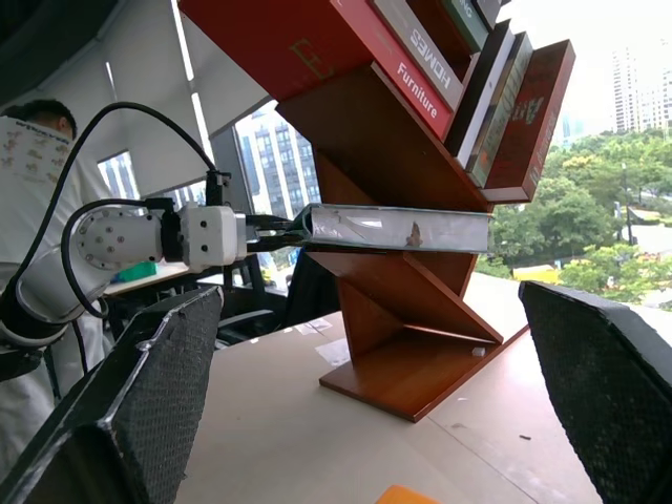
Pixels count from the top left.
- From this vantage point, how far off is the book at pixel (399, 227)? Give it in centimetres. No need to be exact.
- about 36 cm
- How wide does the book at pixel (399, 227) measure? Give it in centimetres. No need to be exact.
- about 4 cm
